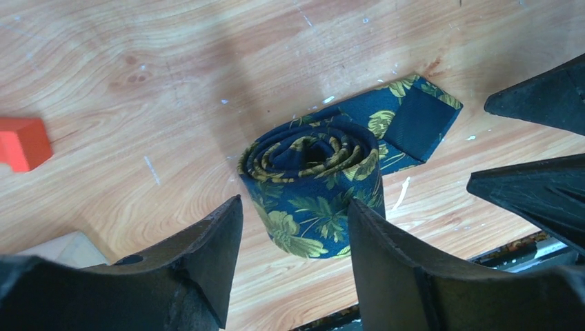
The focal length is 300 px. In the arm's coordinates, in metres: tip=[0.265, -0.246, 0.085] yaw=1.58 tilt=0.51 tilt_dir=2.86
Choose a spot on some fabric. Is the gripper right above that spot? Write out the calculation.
Fabric: at (323, 169)
Spot straight below the gripper: (295, 203)
Error right in the picture ≈ 0.015 m
Error up in the picture ≈ 0.016 m
Picture right, in the arm's axes = (cos(yaw), sin(yaw)) = (cos(1.58), sin(1.58)) = (-0.009, 1.000)
Picture up, in the arm's axes = (-sin(yaw), cos(yaw)) = (-1.000, -0.009)
Move = error right * picture right + error up * picture up = 0.015 * (-0.009, 1.000) + 0.016 * (-1.000, -0.009) = (-0.016, 0.015) m
Target = tip + move = (0.265, -0.246) + (-0.016, 0.015) = (0.249, -0.231) m
Length of the move = sqrt((-0.016)^2 + 0.015^2) = 0.022 m
Lined up (within 0.02 m)? 0.022 >= 0.02, so no
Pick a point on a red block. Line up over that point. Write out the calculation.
Red block: at (25, 144)
Spot straight below the gripper: (295, 203)
Error right in the picture ≈ -0.148 m
Error up in the picture ≈ 0.019 m
Picture right, in the arm's axes = (cos(yaw), sin(yaw)) = (cos(1.58), sin(1.58)) = (-0.009, 1.000)
Picture up, in the arm's axes = (-sin(yaw), cos(yaw)) = (-1.000, -0.009)
Move = error right * picture right + error up * picture up = -0.148 * (-0.009, 1.000) + 0.019 * (-1.000, -0.009) = (-0.018, -0.148) m
Target = tip + move = (0.265, -0.246) + (-0.018, -0.148) = (0.247, -0.394) m
Length of the move = sqrt((-0.018)^2 + (-0.148)^2) = 0.149 m
Already lined up (within 0.02 m)? 0.149 >= 0.02, so no
